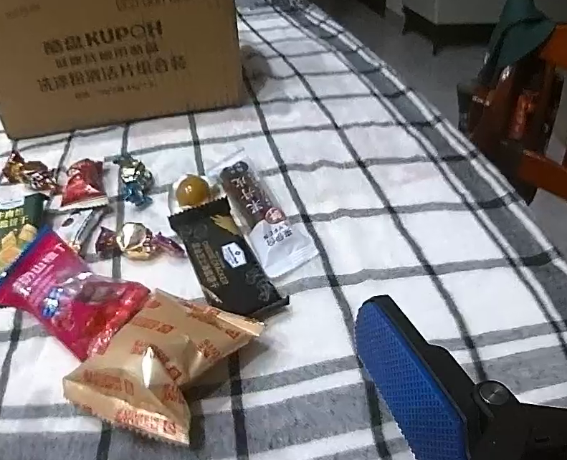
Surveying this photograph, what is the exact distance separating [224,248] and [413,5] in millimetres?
2472

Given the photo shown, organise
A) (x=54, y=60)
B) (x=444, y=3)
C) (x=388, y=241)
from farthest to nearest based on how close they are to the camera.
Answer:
1. (x=444, y=3)
2. (x=54, y=60)
3. (x=388, y=241)

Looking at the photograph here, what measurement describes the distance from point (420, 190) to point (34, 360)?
0.268m

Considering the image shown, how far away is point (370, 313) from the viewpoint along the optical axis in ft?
0.379

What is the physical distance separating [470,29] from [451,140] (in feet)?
7.970

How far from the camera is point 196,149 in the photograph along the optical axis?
345 millimetres

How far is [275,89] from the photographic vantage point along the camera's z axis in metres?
0.415

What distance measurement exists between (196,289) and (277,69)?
29.1cm

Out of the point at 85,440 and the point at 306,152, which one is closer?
the point at 85,440

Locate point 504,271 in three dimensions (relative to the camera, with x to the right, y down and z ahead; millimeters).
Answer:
(139, 30, 250)

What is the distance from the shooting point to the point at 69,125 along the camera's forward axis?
36.3 cm

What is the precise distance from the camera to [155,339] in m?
0.179

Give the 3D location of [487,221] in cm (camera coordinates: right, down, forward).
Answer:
(14.1, -0.1, 28.1)

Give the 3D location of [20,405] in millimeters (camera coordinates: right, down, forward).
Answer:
(-126, 96, 184)

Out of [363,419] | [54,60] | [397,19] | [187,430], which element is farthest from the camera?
[397,19]

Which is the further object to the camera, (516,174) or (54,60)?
(516,174)

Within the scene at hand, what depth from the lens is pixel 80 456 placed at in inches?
6.72

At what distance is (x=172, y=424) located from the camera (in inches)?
6.53

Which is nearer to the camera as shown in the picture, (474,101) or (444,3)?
(474,101)

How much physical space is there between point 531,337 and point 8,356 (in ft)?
0.949

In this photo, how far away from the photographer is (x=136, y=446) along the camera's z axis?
17.8cm

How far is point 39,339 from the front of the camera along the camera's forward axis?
8.46 inches

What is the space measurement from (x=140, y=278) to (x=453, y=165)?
24.1 centimetres
